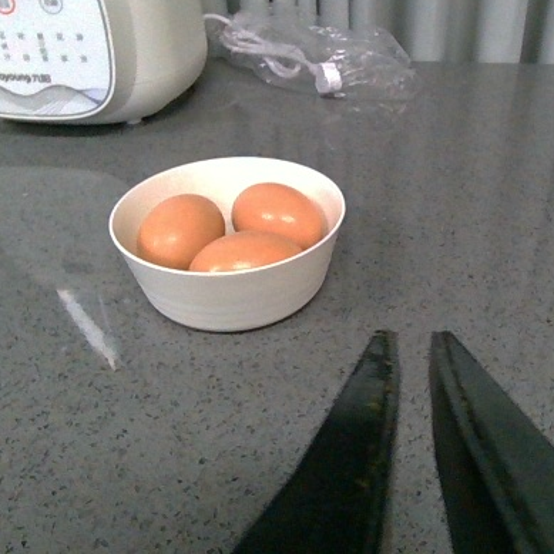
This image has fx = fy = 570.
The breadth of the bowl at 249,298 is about 10.5cm.
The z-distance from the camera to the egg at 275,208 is 30.6cm.
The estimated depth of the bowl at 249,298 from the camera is 25.9cm.
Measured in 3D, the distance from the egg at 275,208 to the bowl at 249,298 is 6.4cm.
